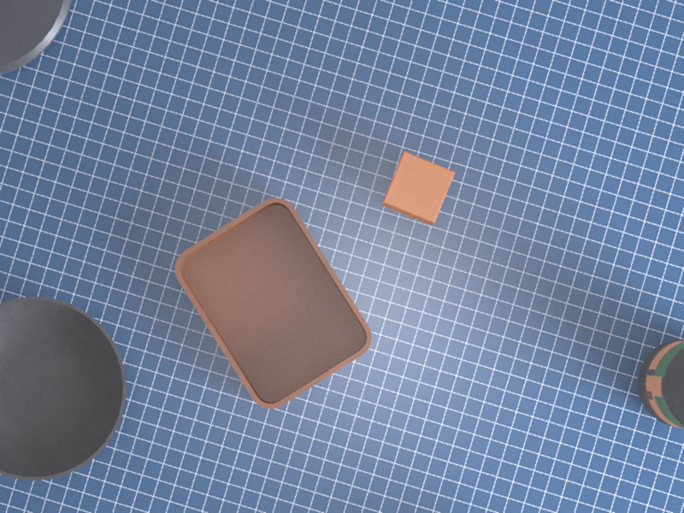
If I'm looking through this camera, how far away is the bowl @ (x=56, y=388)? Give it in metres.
The distance between the camera and the bowl @ (x=56, y=388) comes out to 1.99 metres.

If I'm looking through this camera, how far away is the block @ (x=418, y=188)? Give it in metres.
The distance between the camera and the block @ (x=418, y=188) comes out to 1.96 metres.

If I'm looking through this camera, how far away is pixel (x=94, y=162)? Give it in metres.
The distance between the camera and pixel (x=94, y=162) comes out to 2.00 metres.

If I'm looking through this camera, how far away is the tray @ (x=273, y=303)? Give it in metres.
The distance between the camera and the tray @ (x=273, y=303) comes out to 2.00 metres.

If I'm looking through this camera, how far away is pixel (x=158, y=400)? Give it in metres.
The distance between the camera and pixel (x=158, y=400) comes out to 1.99 metres.

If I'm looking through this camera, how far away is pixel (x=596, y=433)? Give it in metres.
The distance between the camera and pixel (x=596, y=433) comes out to 2.00 metres.

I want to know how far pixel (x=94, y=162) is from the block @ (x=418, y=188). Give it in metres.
The straight-line distance between pixel (x=94, y=162) and the block @ (x=418, y=188) is 0.28 metres.

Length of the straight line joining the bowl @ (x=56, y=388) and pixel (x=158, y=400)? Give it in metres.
From the bowl @ (x=56, y=388) to pixel (x=158, y=400) it is 0.09 metres.

